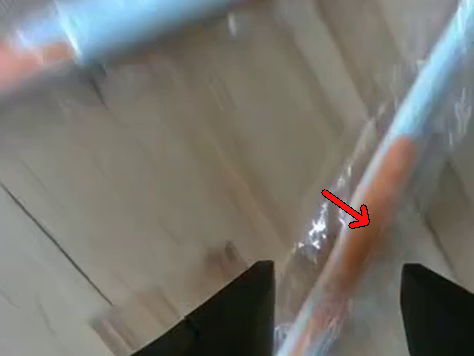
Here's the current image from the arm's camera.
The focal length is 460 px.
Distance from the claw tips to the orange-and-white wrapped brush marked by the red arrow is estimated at 2 centimetres.
